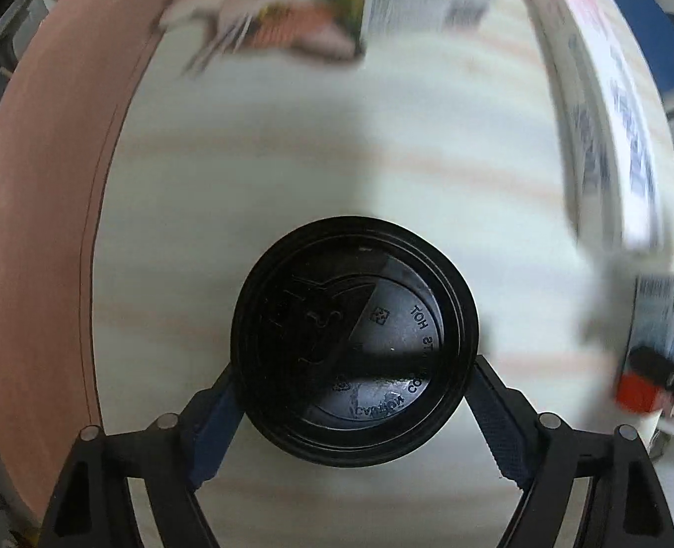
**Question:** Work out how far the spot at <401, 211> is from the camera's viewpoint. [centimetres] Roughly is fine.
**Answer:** 16 centimetres

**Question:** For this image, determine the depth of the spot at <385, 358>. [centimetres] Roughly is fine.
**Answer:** 10 centimetres

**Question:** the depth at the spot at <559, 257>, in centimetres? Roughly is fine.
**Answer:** 16 centimetres

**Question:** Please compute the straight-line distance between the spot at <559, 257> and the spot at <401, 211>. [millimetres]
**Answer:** 107 millimetres

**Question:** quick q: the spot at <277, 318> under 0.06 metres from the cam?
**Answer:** No

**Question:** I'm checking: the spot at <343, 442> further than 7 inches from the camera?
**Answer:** No

